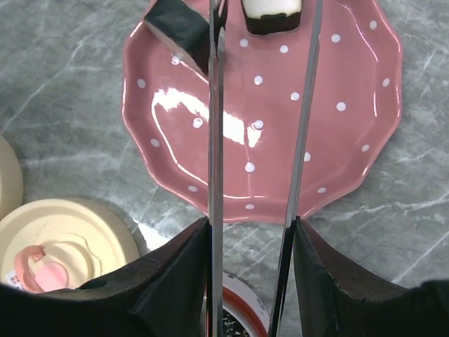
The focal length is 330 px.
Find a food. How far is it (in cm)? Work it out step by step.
Position in the image: (271, 10)
Edges: (244, 12), (301, 12)
Span in pixels = 301 - 244 = 57 px
True span ≈ 3.8 cm
Depth = focal length * true span / span in pixels = 330 * 3.8 / 57 = 22.0 cm
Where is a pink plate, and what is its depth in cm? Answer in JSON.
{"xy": [356, 109], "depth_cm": 23.1}
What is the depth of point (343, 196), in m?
0.24
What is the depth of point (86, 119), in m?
0.25
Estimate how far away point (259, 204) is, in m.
0.23
